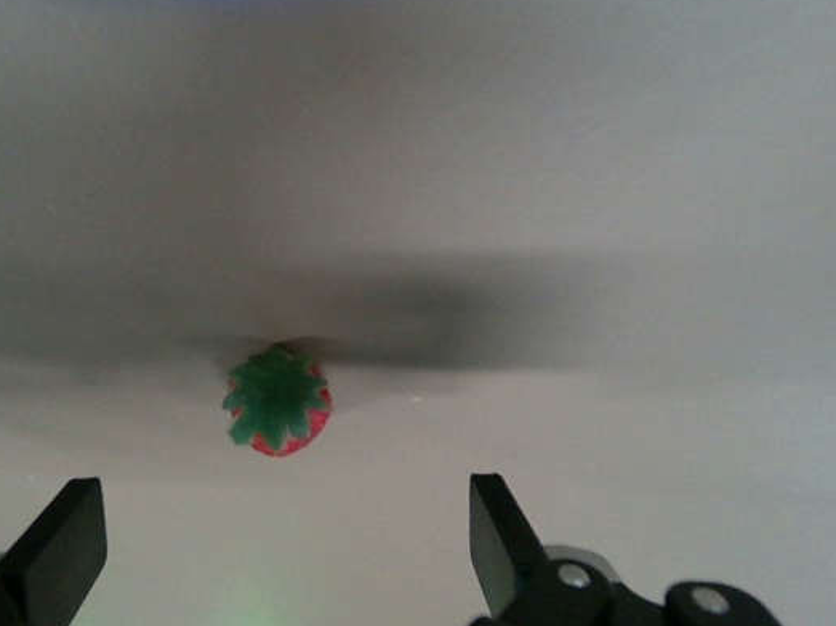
- finger-to-strawberry gap: 27 millimetres
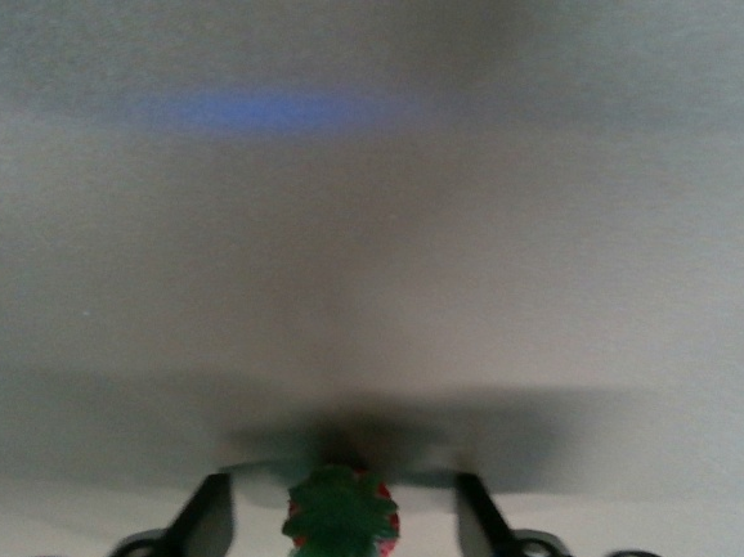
- finger-to-strawberry gap: 35 millimetres
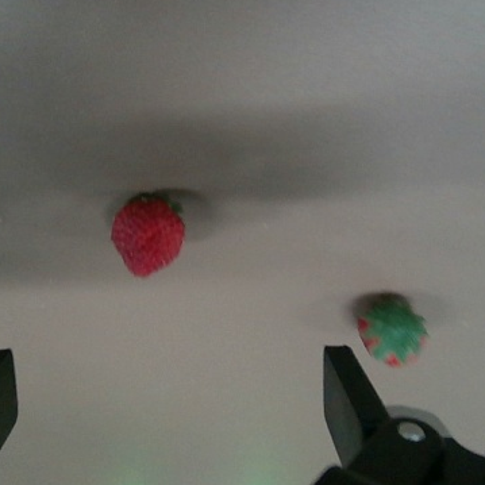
- finger-to-red strawberry at [149, 224] gap: 70 millimetres
